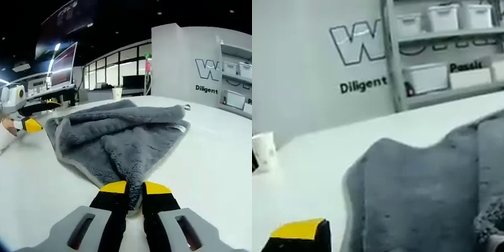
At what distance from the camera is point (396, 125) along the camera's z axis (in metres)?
0.77

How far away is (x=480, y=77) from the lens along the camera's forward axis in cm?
237.9

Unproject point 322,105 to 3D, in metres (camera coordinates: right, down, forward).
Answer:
(-0.625, -0.220, 2.638)

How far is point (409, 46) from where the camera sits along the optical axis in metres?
2.64

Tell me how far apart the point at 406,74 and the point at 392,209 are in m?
2.29

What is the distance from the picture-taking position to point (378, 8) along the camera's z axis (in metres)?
2.56

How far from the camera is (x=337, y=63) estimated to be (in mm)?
2599

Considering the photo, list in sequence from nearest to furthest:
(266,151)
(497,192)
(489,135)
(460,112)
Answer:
(497,192)
(489,135)
(266,151)
(460,112)

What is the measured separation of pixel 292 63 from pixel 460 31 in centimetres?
179.7

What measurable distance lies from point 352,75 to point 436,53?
1.01m

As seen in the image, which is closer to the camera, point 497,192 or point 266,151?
point 497,192

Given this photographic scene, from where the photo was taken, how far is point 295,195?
368mm

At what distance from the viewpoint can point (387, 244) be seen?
6.98 inches

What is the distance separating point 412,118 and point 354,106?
190.2 cm

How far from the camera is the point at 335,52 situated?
8.467ft

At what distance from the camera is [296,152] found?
697mm

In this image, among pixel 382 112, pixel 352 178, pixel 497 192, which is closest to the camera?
pixel 497 192

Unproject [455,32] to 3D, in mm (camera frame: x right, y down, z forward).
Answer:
(675, -870, 2020)

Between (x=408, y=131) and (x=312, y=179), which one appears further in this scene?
(x=408, y=131)

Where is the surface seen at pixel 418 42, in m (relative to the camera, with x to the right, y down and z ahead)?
(0.427, -0.959, 2.645)

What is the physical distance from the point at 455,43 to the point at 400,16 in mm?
914

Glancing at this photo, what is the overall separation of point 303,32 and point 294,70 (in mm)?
426
